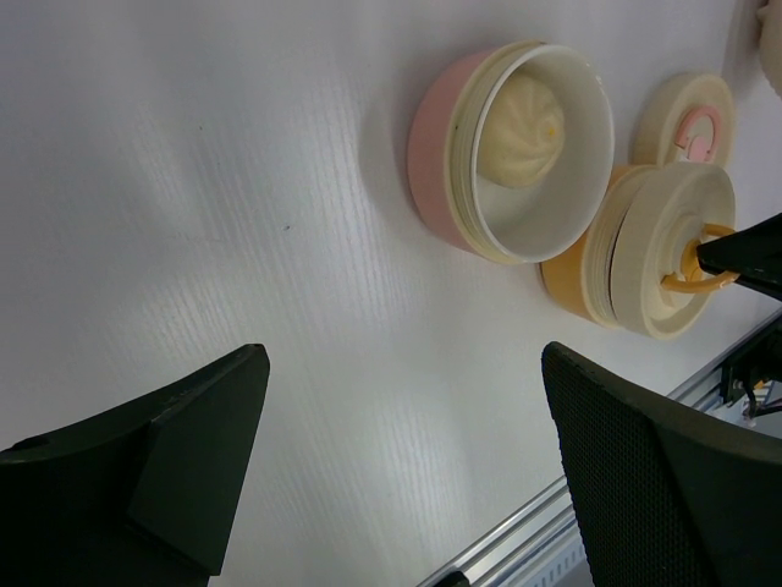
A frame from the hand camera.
Claim one: the cream ribbed lid near (666, 245) sits left of the pale beige ball. Claim two: the cream ribbed lid near (666, 245) sits right of the pale beige ball. Which claim is false, the first claim or the second claim?
A) the first claim B) the second claim
A)
For someone facing the camera, would it be right to tell them the pale beige ball is on their left compared to the pink-ringed lid near (697, 122)?
A) yes B) no
B)
To place a caption next to the cream ribbed lid near (666, 245) inside the gap between the cream ribbed lid near (666, 245) and the gripper, should it sit to the left or right of the cream ribbed lid near (666, 245)?
A) right B) left
B)
Suppose the pink-ringed lid near (697, 122) were placed in the pale beige ball's spot. Would it appear larger in the camera image than it does now?
A) no B) yes
B)
Suppose the gripper picks items starting from the bottom of the frame and working up. Which of the pale beige ball or the cream ribbed lid near (666, 245) does it pick second?
A) the pale beige ball B) the cream ribbed lid
A)
